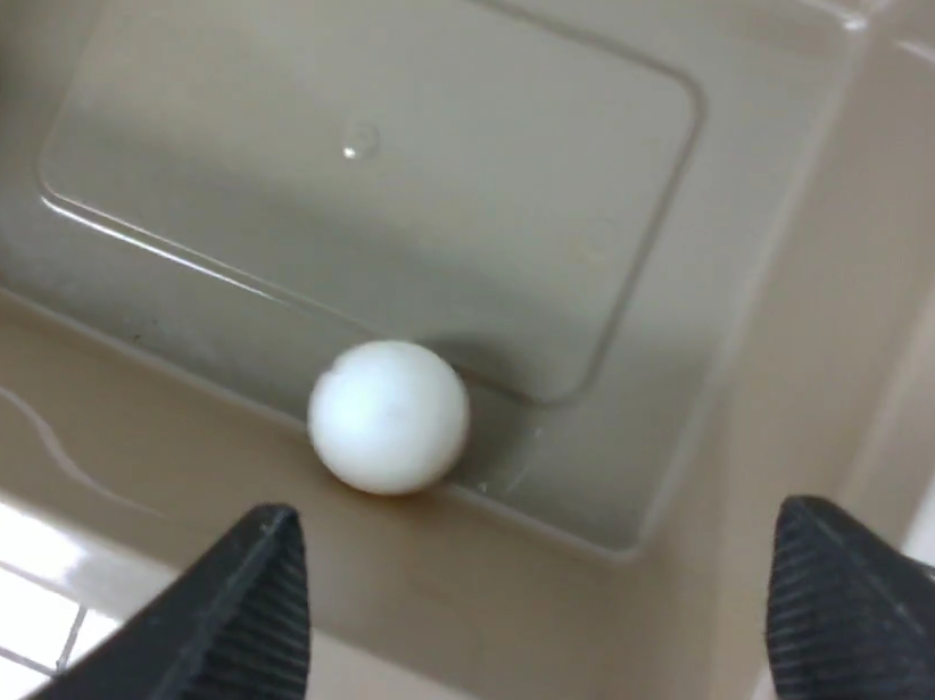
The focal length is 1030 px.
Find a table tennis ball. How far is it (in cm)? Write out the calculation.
Pixel: (389, 397)
Edge pixels: (308, 418), (468, 418)
Apparent size = 468 - 308 = 160 px
True size ≈ 4.0 cm
Distance from the camera = focal length · true size / apparent size = 1030 · 4.0 / 160 = 25.8 cm
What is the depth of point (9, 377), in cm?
25.2
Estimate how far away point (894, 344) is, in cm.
19.6
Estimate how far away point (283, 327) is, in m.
0.288
